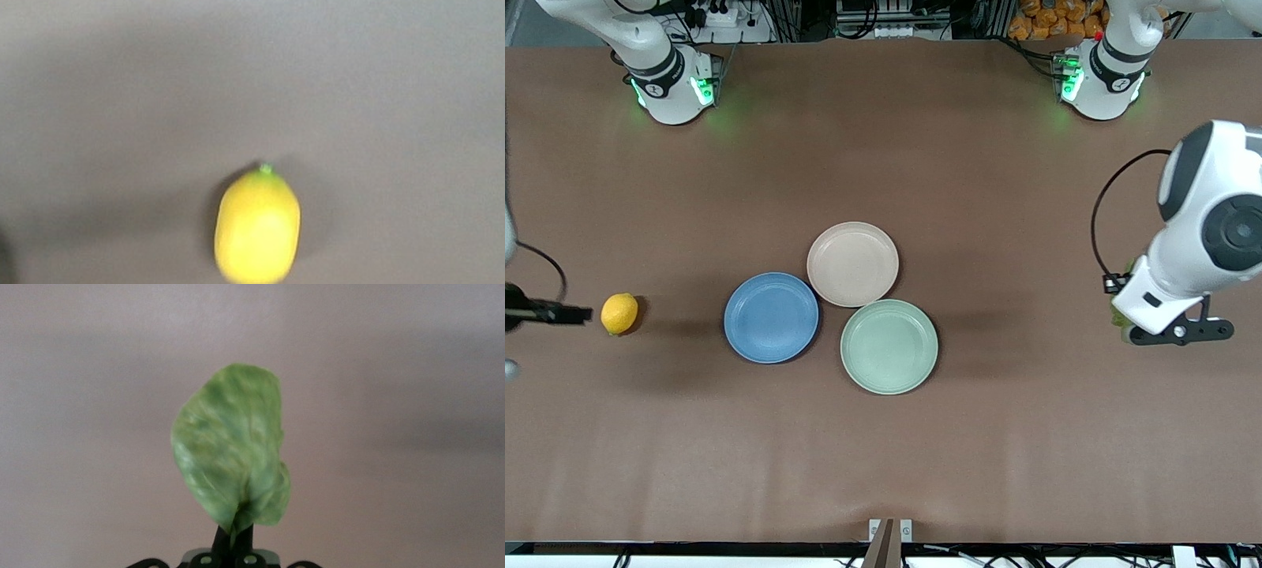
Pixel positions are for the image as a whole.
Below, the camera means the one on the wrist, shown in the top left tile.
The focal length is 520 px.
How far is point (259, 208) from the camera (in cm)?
34.6
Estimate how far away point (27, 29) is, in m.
0.369
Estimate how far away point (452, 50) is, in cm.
35.3
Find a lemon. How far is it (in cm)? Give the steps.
Position in the image: (258, 231)
Endpoints: (214, 226), (300, 226)
Size in pixels = 300 - 214 = 86 px
Physical size: about 5.9 cm
Distance from the camera = focal length * physical size / size in pixels = 520 * 5.9 / 86 = 35.7 cm
